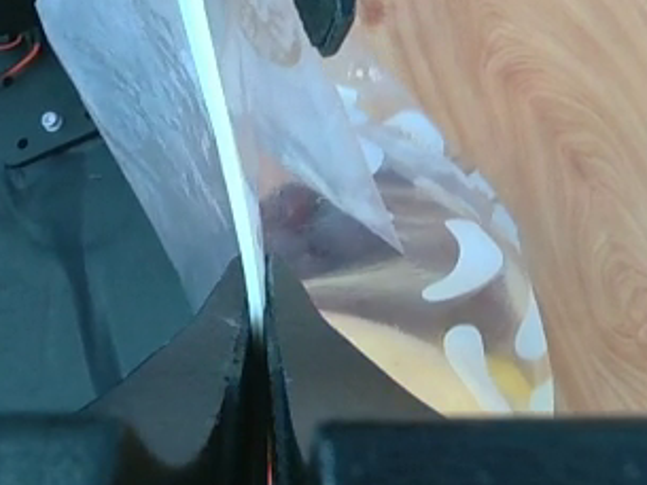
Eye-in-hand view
Depth of the spot at pixel <30, 272> from the viewer? Report lengths in m.
=> 0.408
Depth of the spot at pixel <486, 115> from the viewer? Report lengths in m.
=> 0.389
Depth of the spot at pixel <26, 399> from the viewer? Report lengths in m.
=> 0.392
Depth of the spot at pixel <592, 223> from the viewer? Report lengths in m.
=> 0.368
Depth of the spot at pixel <230, 280> from the viewer? Report lengths in m.
=> 0.129
Depth of the spot at pixel <49, 68> from the viewer? Report lengths in m.
=> 0.432
Estimate how far from the lens the spot at pixel <151, 418> is. Report lengths in m.
=> 0.079
